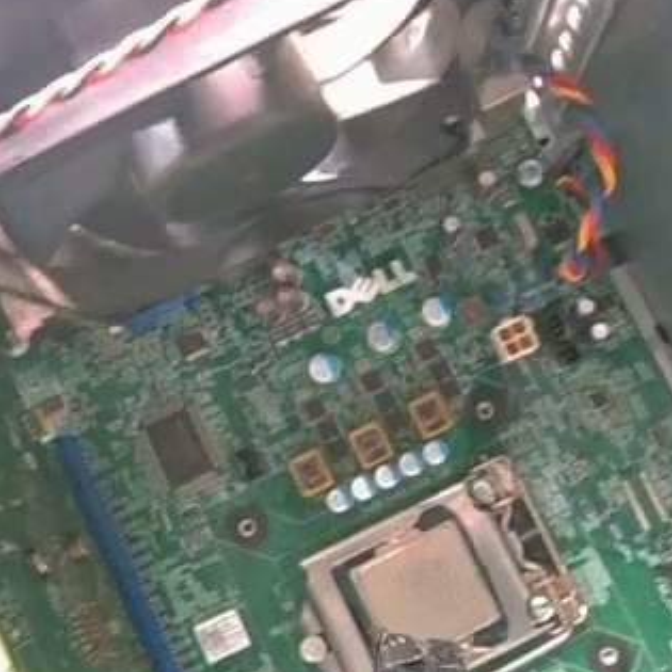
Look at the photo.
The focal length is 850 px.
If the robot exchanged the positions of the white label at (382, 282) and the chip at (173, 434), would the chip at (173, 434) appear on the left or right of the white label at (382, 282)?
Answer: Right.
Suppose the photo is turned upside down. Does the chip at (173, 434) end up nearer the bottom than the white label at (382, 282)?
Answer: No.
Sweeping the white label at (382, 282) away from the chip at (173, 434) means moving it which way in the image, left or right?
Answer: Right.
